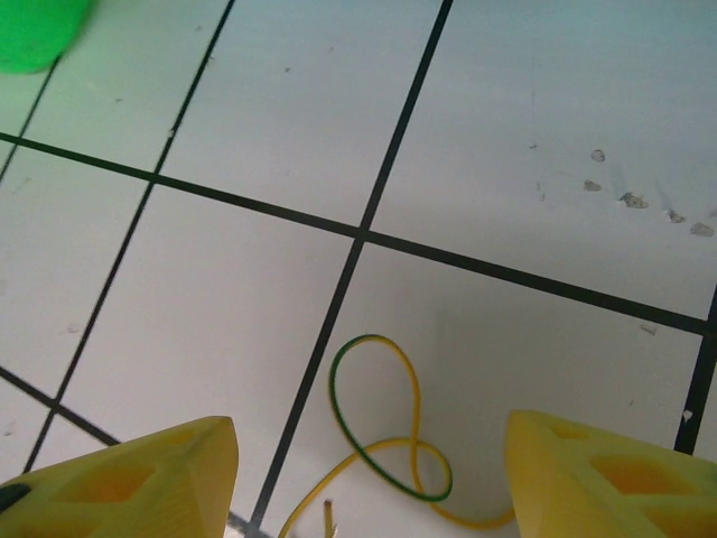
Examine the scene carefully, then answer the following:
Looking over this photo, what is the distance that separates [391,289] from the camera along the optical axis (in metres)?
0.14

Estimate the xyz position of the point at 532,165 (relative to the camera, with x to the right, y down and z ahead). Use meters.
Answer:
(0.053, -0.033, 0.134)

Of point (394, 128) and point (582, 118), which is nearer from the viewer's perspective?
point (582, 118)

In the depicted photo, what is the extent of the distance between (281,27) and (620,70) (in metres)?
0.13

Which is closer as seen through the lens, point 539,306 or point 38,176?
point 539,306

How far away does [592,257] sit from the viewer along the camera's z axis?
0.12 meters

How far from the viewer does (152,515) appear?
6.0 centimetres

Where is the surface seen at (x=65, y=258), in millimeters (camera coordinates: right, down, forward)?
(-129, -7, 193)

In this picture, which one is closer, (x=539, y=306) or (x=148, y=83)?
(x=539, y=306)

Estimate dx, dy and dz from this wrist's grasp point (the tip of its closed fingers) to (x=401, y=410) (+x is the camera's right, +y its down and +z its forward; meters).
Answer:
(0.011, 0.006, 0.037)

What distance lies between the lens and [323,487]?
13.3 centimetres

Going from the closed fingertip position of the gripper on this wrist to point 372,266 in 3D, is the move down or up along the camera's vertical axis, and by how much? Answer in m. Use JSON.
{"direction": "up", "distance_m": 0.037}

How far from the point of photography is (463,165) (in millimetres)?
142

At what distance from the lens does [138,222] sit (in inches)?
7.22

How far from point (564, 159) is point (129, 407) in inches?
6.75

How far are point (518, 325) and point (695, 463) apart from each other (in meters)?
0.06

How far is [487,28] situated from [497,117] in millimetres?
34

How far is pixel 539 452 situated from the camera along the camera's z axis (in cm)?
7.5

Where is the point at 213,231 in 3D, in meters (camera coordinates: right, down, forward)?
(-0.055, -0.016, 0.169)

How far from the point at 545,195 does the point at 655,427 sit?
0.222 ft

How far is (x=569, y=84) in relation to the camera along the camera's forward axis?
0.446 feet

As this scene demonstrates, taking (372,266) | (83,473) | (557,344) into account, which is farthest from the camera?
(372,266)

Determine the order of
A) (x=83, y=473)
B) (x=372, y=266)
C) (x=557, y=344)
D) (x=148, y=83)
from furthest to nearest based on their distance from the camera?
(x=148, y=83) → (x=372, y=266) → (x=557, y=344) → (x=83, y=473)

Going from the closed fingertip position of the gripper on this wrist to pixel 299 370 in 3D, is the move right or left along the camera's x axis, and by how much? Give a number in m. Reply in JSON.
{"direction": "left", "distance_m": 0.021}

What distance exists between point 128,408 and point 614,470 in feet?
0.52

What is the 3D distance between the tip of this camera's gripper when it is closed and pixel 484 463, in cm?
4.5

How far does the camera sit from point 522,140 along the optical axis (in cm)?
13.7
